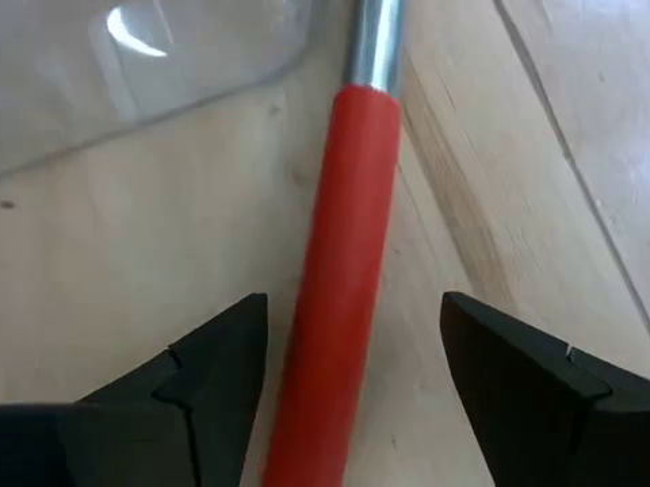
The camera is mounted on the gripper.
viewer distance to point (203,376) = 6.5 centimetres
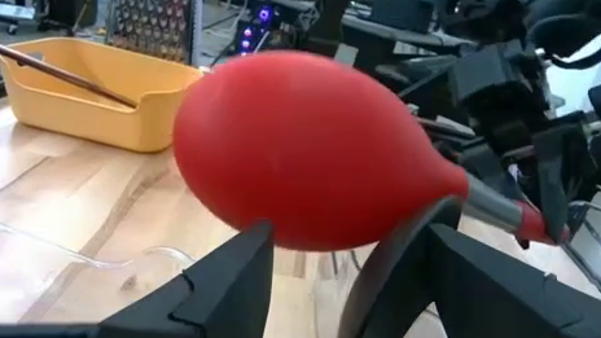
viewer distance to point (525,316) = 6.4 centimetres
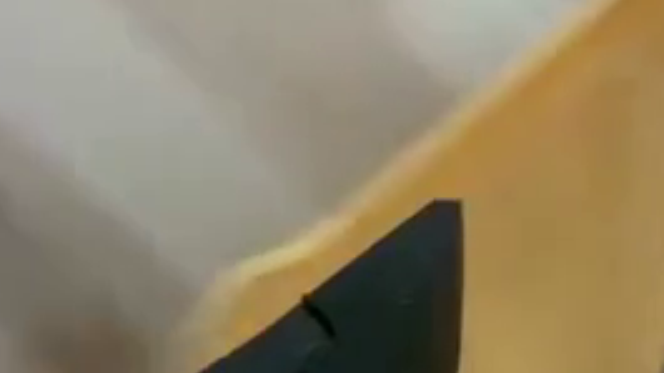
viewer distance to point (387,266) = 8.5 centimetres
